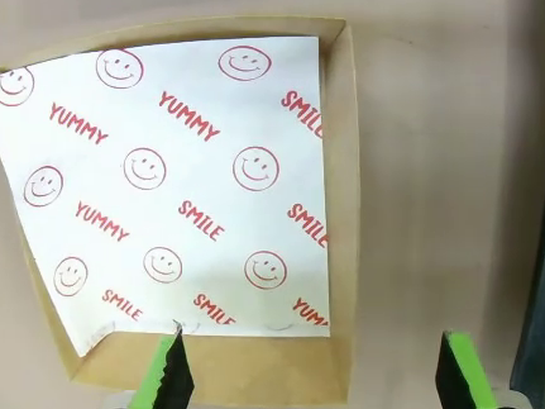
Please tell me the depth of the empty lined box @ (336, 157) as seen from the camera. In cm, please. Around 17 cm.
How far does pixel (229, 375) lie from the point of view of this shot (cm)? Around 19 cm.
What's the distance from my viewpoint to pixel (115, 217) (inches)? Around 7 in.
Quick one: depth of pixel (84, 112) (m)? Around 0.16 m.
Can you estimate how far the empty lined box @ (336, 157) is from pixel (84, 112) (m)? Around 0.10 m.
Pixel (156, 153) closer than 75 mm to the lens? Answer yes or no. No.
